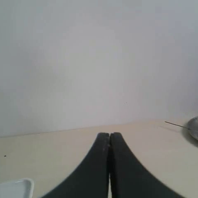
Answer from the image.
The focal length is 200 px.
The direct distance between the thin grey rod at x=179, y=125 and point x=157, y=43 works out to 28.6 cm.
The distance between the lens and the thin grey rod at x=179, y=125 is 68.1 cm.
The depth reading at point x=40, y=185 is 48.0 cm.
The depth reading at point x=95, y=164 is 8.3 cm.
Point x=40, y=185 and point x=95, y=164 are 45.2 cm apart.
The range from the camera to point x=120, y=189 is 6.6 cm.
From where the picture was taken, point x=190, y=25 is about 62.4 cm away.
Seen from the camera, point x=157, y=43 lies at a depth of 63.2 cm.
